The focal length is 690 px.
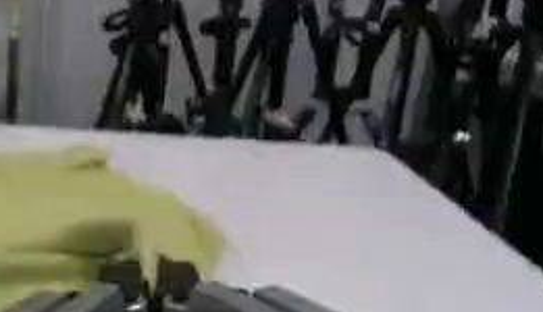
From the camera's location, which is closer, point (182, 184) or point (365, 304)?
point (365, 304)

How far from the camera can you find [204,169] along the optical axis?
0.685 meters

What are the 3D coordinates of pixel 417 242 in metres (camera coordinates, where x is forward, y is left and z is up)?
(0.595, -0.114, -0.069)

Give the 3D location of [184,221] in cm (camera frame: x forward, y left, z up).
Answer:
(52.2, 6.7, -4.9)

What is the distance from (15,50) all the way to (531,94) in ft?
3.434

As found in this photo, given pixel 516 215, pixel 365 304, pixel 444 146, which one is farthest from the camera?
pixel 516 215

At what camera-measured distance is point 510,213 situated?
5.253ft

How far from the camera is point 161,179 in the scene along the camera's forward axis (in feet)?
2.097

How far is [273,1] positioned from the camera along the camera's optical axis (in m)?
1.394

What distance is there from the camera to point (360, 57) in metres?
1.600

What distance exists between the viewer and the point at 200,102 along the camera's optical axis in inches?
54.26

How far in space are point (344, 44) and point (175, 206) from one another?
3.700 feet

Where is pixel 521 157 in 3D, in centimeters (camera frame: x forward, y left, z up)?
(151.9, -49.2, 0.1)

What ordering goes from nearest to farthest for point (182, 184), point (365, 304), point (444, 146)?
point (365, 304)
point (182, 184)
point (444, 146)

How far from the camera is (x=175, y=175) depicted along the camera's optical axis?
2.160ft

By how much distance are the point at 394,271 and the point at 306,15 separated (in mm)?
972

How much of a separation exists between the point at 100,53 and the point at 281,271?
4.341ft

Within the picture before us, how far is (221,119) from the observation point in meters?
1.386

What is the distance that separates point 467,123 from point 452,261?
88.4cm

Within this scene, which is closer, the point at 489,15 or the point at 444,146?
the point at 444,146

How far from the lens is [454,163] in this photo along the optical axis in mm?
1378

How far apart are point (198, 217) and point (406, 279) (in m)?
0.157

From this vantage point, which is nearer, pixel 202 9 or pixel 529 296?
pixel 529 296
